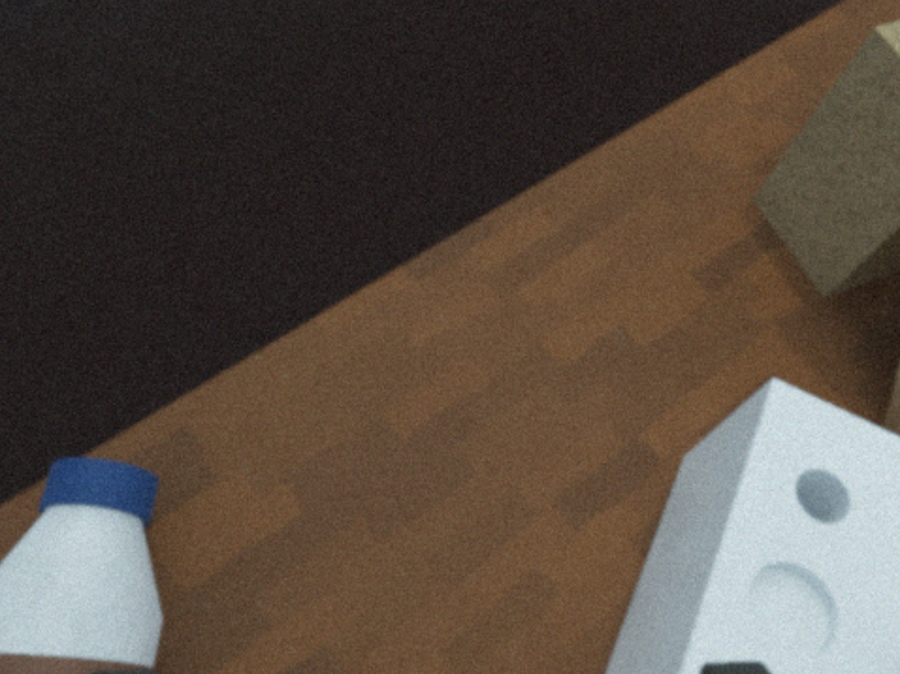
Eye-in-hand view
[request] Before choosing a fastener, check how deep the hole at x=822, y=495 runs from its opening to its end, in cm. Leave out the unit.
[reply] 1.7
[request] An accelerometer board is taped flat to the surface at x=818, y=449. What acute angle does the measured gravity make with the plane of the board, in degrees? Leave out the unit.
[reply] 90
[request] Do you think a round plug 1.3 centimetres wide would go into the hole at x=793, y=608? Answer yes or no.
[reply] yes
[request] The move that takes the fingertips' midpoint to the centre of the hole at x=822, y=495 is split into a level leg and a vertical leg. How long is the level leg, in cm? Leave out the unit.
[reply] 11.8
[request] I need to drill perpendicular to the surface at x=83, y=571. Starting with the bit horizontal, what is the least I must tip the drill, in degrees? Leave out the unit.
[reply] 57
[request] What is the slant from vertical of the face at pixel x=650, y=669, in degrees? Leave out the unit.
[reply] 0
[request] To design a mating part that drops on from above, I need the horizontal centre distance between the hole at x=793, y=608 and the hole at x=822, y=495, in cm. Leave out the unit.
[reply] 3.2
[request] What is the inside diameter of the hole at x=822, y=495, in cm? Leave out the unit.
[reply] 1.5
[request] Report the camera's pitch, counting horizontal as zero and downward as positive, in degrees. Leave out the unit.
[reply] 62
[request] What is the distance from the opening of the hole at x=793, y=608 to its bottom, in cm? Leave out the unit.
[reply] 0.4
